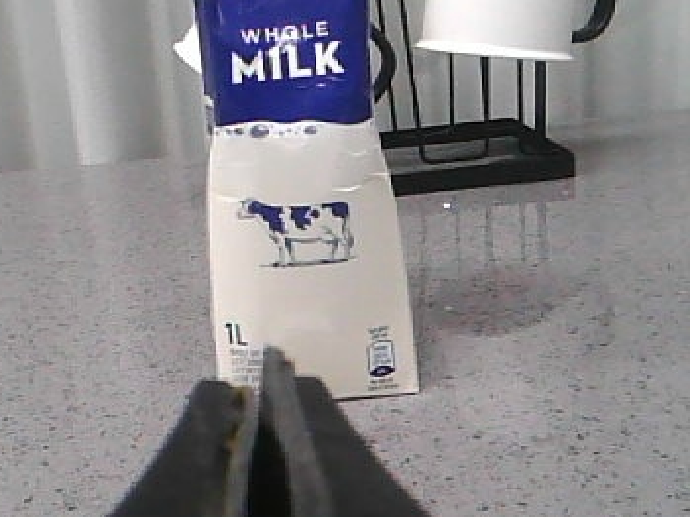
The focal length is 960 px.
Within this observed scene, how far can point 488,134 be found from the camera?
2.382 feet

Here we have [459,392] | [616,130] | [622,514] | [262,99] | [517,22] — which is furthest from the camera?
[616,130]

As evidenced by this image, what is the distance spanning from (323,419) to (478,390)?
0.882ft

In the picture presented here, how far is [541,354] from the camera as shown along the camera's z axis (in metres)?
0.394

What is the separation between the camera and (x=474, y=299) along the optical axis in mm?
454

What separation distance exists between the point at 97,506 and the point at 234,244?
0.097m

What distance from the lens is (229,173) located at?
0.324 m

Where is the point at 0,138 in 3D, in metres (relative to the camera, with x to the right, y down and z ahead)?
(-0.283, -0.098, 0.770)

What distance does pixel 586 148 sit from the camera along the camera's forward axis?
2.310 ft

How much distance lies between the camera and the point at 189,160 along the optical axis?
0.769m

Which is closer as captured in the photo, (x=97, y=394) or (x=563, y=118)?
(x=97, y=394)

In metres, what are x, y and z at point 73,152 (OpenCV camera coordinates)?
(-0.224, -0.087, 0.777)

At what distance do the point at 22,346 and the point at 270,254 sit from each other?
0.161m

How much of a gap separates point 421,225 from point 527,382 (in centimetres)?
20.2

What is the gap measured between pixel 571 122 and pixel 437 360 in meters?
0.451

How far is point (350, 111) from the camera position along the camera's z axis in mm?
317

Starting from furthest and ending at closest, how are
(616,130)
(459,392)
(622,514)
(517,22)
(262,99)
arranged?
(616,130) → (517,22) → (459,392) → (262,99) → (622,514)

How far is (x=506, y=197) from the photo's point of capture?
0.602 meters

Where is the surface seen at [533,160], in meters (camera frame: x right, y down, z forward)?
(0.121, -0.064, 0.633)

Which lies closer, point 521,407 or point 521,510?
point 521,510

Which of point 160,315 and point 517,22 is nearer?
point 160,315

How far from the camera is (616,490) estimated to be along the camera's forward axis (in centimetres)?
30.5

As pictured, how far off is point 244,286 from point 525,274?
18.5 centimetres
